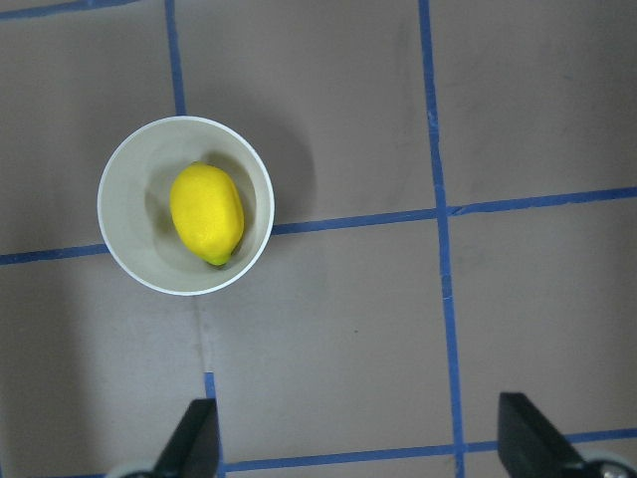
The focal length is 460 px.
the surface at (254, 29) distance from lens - 44.5 cm
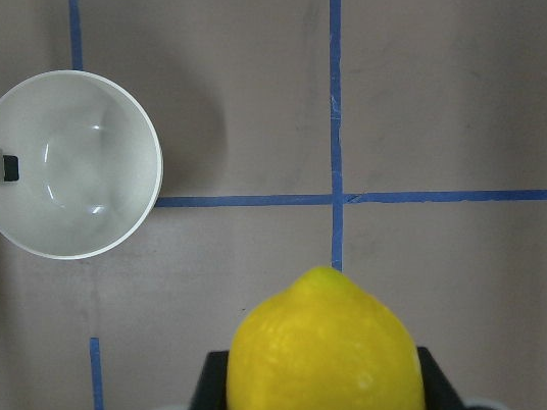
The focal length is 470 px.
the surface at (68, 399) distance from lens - 49.3 cm
